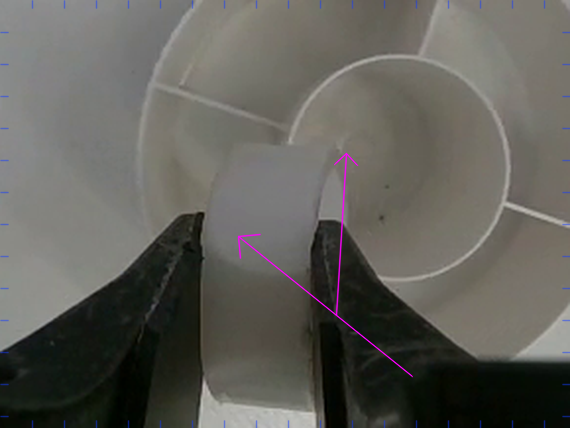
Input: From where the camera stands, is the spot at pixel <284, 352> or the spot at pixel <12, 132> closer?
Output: The spot at pixel <284, 352>, it seems.
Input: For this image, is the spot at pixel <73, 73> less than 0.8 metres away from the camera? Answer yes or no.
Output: Yes
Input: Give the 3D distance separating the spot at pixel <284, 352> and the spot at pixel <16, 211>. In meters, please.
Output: About 0.219 metres, straight-line.
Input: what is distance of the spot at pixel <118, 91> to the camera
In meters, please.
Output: Looks like 0.320 metres.
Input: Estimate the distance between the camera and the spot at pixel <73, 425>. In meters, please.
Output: 0.061 metres, roughly.
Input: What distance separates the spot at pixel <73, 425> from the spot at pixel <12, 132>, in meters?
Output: Straight line: 0.282 metres.
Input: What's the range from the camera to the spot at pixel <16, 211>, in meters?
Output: Maybe 0.325 metres.
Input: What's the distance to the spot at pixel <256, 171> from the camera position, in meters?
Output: Looks like 0.146 metres.
